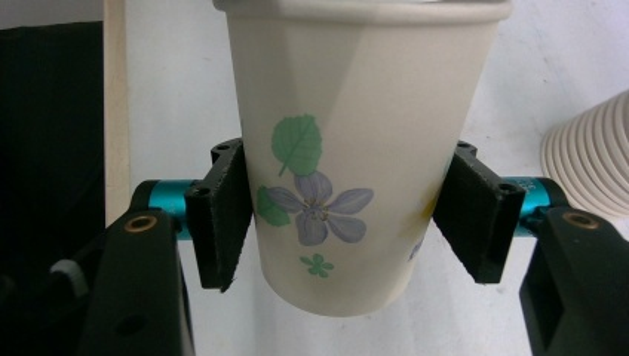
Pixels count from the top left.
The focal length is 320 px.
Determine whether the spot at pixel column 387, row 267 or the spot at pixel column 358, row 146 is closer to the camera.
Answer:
spot at pixel column 358, row 146
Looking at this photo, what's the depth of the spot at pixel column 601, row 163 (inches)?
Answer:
7.1
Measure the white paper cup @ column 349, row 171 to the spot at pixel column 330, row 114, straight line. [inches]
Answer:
0.5
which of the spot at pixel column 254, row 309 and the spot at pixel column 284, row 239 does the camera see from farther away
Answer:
spot at pixel column 254, row 309
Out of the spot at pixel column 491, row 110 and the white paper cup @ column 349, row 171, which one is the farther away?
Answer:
spot at pixel column 491, row 110
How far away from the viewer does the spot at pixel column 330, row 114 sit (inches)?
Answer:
2.6
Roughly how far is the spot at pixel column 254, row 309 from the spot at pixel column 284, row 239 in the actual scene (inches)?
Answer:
3.4
